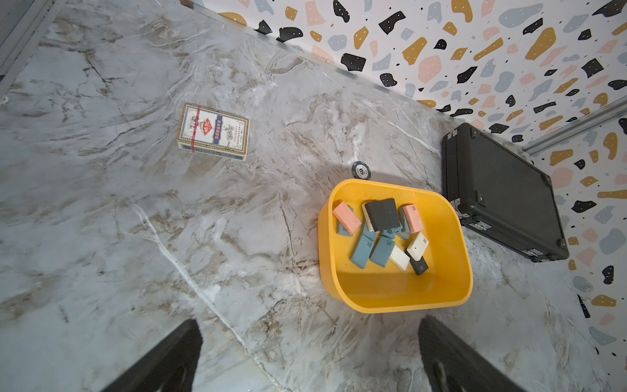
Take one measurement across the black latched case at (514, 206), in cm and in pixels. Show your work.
Actual size ≈ 31.6 cm
Edge pixels: (441, 158), (565, 239)
Size in pixels = √((565 − 441)² + (239 − 158)²) = 148 px
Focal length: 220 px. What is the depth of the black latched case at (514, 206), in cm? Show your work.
Distance = focal length × actual size ÷ size in pixels = 220 × 31.6 ÷ 148 = 47.0 cm
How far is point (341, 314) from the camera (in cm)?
31.2
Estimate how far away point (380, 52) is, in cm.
47.5
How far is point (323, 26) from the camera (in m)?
0.436
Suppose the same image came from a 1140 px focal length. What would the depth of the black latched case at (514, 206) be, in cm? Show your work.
Distance = focal length × actual size ÷ size in pixels = 1140 × 31.6 ÷ 148 = 243.4 cm
